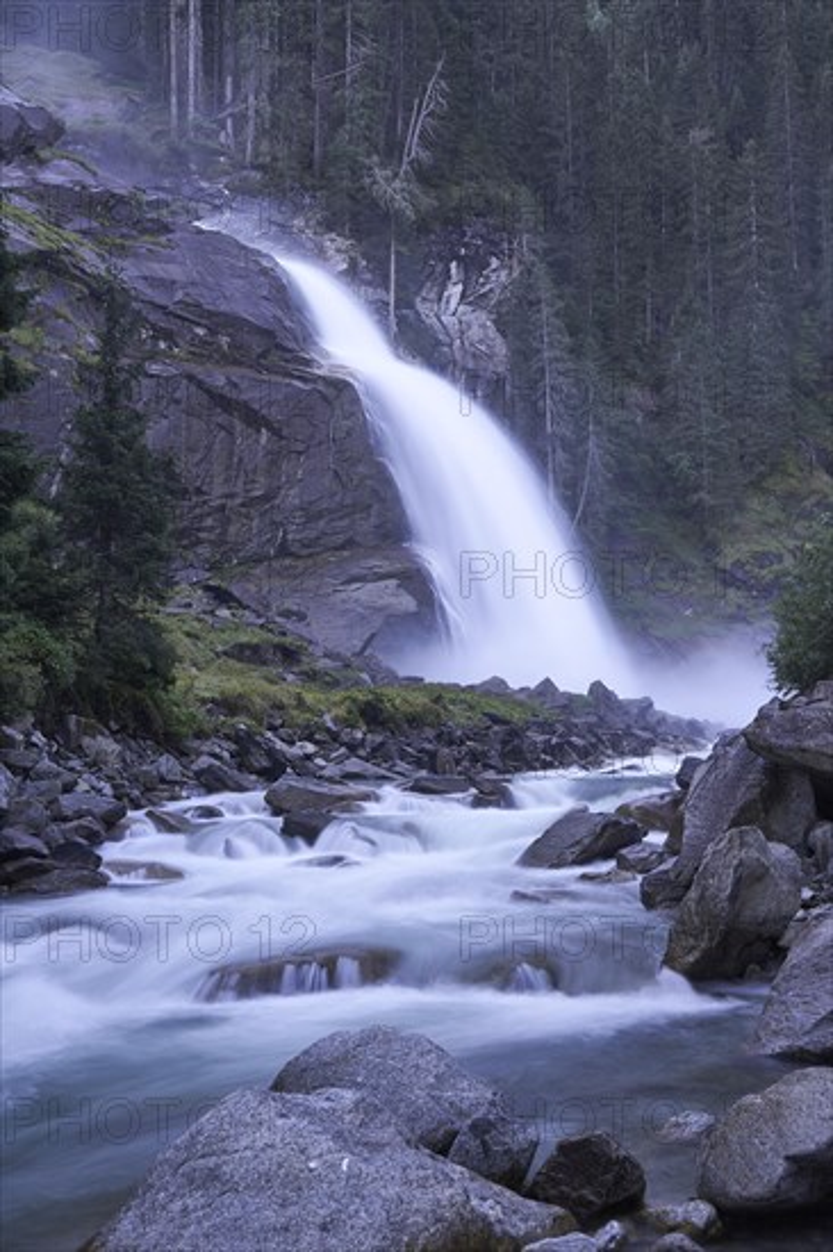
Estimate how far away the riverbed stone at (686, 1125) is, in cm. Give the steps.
Edges: (660, 1127), (712, 1127)
Real size: about 32.7 cm
Size in the image = 712 - 660 = 52 px
Focal length: about 1110 px
Depth = focal length * real size / size in the image = 1110 * 32.7 / 52 = 698.0 cm
